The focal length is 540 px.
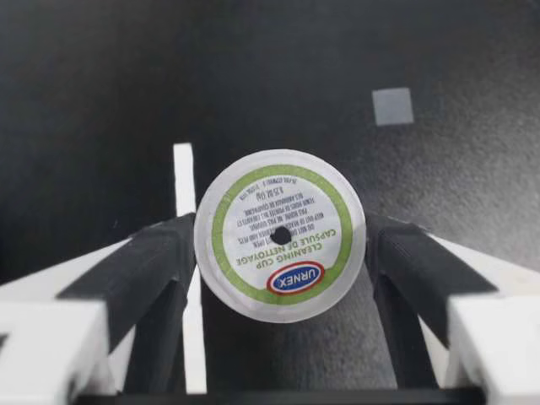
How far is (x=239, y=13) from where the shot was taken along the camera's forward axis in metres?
0.276

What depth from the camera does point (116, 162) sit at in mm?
264

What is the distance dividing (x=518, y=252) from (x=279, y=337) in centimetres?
12.2

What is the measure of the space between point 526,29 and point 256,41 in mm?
139

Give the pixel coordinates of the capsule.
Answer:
[280,234]

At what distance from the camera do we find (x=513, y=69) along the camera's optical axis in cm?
27.4

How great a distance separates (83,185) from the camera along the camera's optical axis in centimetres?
26.3

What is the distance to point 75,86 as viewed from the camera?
270 mm

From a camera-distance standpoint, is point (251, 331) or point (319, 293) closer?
point (319, 293)

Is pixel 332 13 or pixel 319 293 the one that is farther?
pixel 332 13

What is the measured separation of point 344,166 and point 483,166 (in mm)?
69

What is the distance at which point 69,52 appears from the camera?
0.272 meters

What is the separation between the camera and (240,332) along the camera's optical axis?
0.253 metres

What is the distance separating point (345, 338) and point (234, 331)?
52 mm

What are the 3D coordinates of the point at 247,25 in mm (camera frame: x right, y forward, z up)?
(-20, 276, 89)

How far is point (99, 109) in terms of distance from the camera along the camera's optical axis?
0.880ft

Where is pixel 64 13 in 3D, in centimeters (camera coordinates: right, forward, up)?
(-11.4, 27.5, 9.6)
